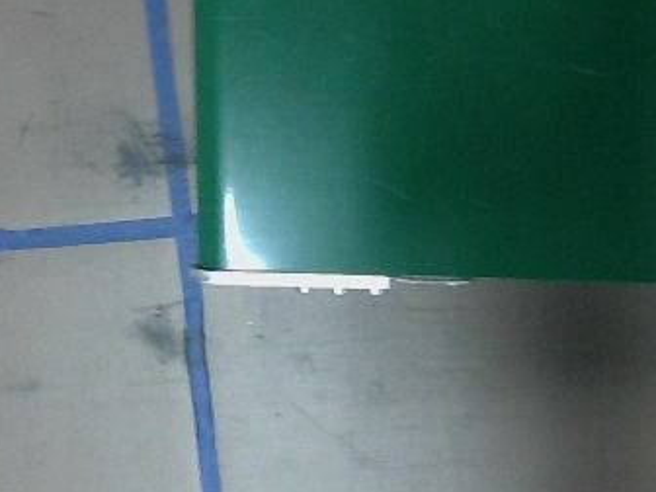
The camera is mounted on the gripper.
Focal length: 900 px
Of point <352, 342> and point <430, 125>, the more remote from the camera is point <352, 342>.
A straight line from point <430, 125> to point <352, 342> would be 5.2 inches long.
The direct distance between point <436, 295> and point <600, 350> works out to 3.4 inches.
Looking through the camera, point <385, 229> is about 14.5 inches away.
Looking at point <436, 295> and point <428, 67>, what sits nearer the lens is point <428, 67>.
